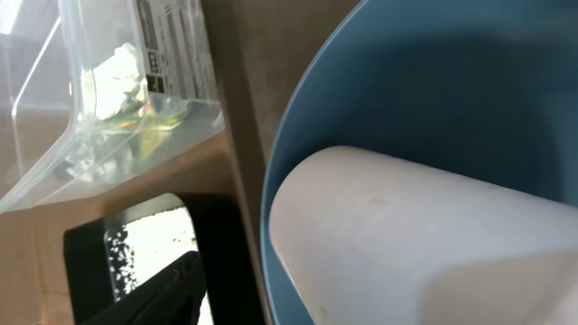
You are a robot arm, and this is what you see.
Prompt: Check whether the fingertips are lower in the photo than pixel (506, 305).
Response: no

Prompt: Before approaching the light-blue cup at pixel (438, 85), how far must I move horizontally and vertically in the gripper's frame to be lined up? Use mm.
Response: right by 60 mm, up by 48 mm

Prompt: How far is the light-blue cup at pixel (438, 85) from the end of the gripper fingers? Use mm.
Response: 92 mm

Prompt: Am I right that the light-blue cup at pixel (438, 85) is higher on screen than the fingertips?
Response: yes

